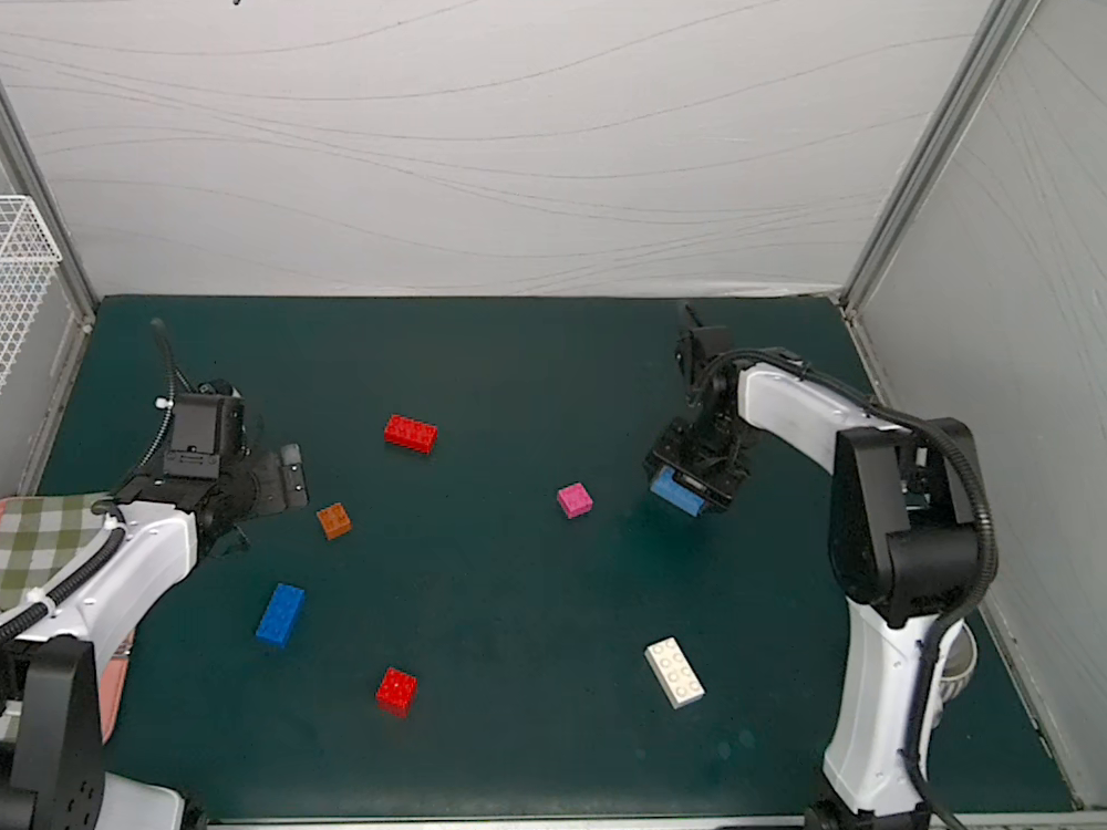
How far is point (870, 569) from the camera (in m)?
0.569
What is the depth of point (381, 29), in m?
0.950
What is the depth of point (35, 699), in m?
0.436
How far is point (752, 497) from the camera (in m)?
0.918
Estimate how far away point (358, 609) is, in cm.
93.0
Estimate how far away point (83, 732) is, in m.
0.447
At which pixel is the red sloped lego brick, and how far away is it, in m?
(417, 435), 1.068 m
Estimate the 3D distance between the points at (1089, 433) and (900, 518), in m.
0.413
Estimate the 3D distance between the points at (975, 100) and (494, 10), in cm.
60.6
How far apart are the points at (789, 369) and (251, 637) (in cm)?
62.0
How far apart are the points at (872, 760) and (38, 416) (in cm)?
107.6
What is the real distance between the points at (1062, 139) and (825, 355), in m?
0.411
